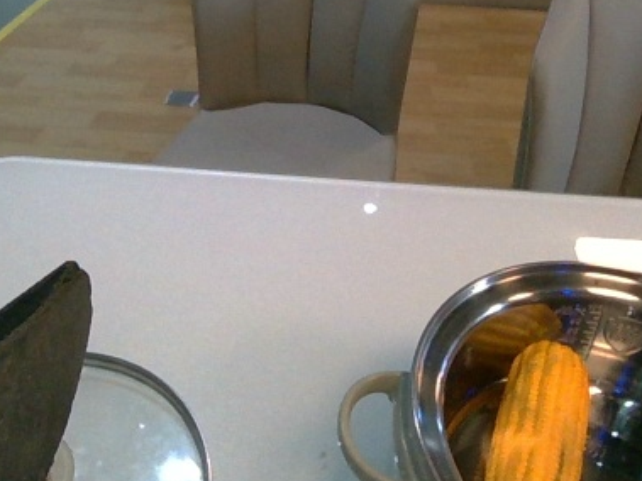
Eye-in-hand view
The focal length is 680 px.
How much up-down offset separates the corn at pixel 532,466 from the TCP's approach line in the tool frame? (in centimeters) Number only. Positive means down.
+26.1
What's the forward offset of the corn at pixel 532,466 from the fingertips along the tool axis? (in centimeters) Number only.
15.2
What direction, left or right, puts the gripper in line with the corn at pixel 532,466?
right
